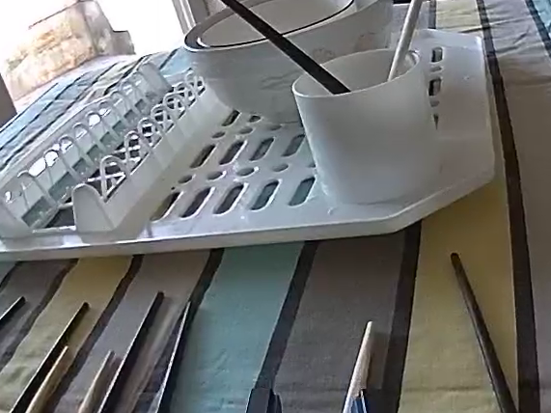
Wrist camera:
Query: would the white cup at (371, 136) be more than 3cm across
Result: Yes
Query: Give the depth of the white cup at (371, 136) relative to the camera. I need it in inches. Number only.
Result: 11.0
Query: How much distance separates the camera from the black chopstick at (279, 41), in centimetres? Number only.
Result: 30.9
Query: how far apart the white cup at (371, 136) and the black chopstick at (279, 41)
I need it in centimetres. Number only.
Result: 8.2
